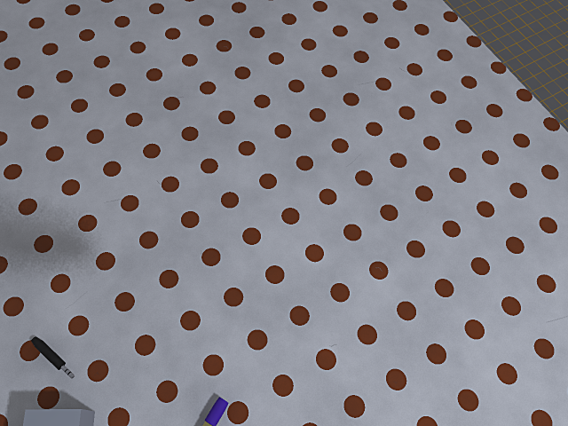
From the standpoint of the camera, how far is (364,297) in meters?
0.465

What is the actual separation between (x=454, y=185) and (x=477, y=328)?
5.69 inches

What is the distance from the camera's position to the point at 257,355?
435mm

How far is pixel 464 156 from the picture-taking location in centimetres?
53.8

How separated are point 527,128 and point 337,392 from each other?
13.87 inches

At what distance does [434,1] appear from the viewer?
0.627 metres

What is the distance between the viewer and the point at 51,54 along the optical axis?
54.7 cm

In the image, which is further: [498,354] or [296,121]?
[296,121]

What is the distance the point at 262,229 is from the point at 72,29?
0.328 meters

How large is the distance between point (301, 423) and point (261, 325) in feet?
0.286

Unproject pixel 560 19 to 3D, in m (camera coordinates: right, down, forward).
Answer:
(1.010, -0.707, 1.905)

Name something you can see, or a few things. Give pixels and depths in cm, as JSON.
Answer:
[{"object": "plug", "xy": [216, 413], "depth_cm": 40.1}]

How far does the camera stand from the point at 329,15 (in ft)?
1.982

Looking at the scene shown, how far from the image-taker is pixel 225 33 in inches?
22.83

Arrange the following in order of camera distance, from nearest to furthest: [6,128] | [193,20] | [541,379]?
[541,379] < [6,128] < [193,20]

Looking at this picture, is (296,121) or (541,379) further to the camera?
(296,121)

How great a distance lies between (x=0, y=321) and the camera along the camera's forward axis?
0.425 meters

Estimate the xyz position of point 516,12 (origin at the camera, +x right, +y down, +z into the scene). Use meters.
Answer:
(0.851, -0.736, 1.902)
